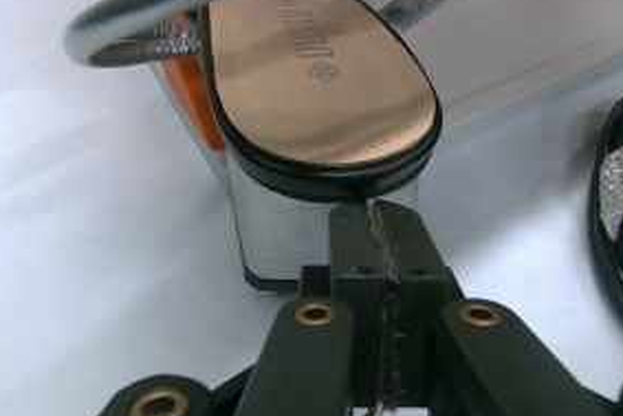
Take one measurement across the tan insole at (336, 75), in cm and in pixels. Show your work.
Real size ≈ 4.7 cm
Edges: (216, 75), (423, 75)
Apparent size = 423 - 216 = 207 px
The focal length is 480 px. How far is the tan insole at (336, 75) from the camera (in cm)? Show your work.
Depth = focal length * real size / apparent size = 480 * 4.7 / 207 = 10.9 cm
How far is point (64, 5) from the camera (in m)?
0.212
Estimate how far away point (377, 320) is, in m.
0.081
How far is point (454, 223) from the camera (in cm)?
16.9
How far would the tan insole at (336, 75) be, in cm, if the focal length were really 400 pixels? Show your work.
Depth = focal length * real size / apparent size = 400 * 4.7 / 207 = 9.1 cm
